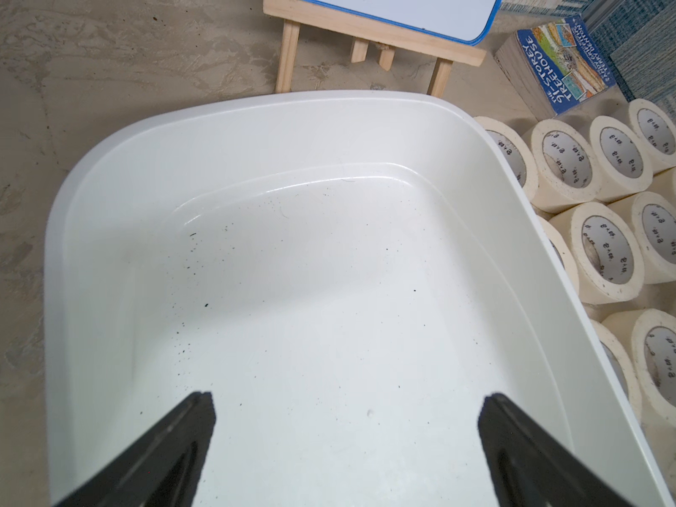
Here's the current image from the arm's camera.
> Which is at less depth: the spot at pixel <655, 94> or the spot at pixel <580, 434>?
the spot at pixel <580, 434>
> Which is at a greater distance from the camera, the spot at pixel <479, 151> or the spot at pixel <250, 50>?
the spot at pixel <250, 50>
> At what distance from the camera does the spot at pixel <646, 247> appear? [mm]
approx. 342mm
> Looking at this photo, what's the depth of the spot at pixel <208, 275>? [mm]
approx. 241mm
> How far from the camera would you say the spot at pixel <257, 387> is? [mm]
approx. 227mm
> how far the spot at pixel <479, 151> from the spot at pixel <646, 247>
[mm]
approx. 302mm
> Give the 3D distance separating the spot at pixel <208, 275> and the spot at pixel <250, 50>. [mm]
approx. 242mm
